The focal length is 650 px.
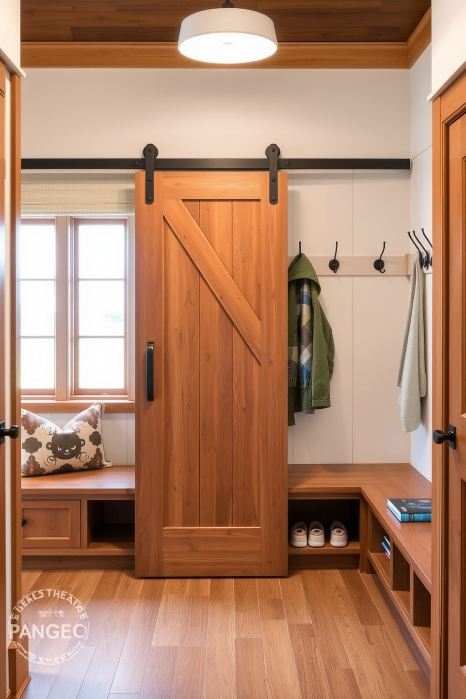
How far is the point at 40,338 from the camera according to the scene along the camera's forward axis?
3922mm

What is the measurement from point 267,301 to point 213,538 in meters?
1.24

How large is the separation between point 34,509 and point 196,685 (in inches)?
56.7

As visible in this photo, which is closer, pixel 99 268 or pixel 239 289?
pixel 239 289

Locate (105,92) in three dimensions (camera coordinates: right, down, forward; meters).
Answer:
(-0.72, -1.45, 3.69)

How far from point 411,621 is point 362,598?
0.58m

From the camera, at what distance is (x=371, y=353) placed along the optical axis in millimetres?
3782

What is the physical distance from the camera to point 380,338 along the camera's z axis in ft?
12.4

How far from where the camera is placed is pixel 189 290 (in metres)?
3.32

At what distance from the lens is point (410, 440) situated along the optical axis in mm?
3792

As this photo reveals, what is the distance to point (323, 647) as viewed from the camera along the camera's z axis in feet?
8.54

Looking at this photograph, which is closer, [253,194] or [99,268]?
[253,194]

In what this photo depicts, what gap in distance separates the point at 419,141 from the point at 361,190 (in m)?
0.40

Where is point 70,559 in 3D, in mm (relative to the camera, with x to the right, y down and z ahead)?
(-864, 1113, 3448)

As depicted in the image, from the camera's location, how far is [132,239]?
386cm

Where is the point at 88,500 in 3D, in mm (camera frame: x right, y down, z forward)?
(-757, 792, 3406)

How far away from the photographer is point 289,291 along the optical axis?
3.65 m

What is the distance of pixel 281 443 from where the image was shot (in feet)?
10.9

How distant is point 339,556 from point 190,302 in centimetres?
157

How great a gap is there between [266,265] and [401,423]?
1.28m
